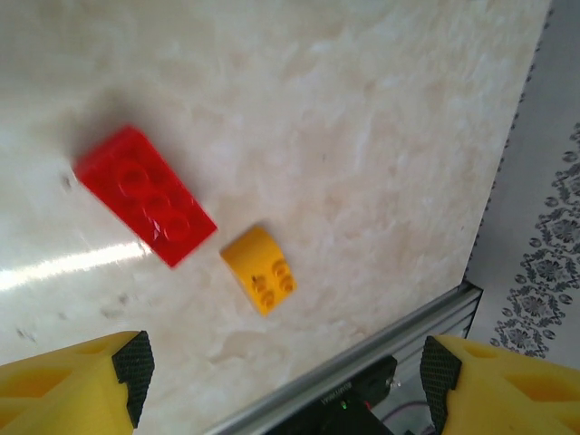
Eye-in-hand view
**I'm about to grab the red lego at pixel x=145, y=195. How wide is it? A rough figure will do. Tell me briefly.**
Maybe 3 cm.

**Which one's further back, the red lego at pixel x=145, y=195 or the table at pixel x=362, y=136? Tell me briefly.**
It would be the table.

**The red lego at pixel x=145, y=195, length end to end? A rough figure will do. Tell me briefly.**
About 6 cm.

**Camera distance of the yellow lego at pixel x=259, y=268? A rough figure will do. Tell me briefly.**
Roughly 22 cm from the viewpoint.

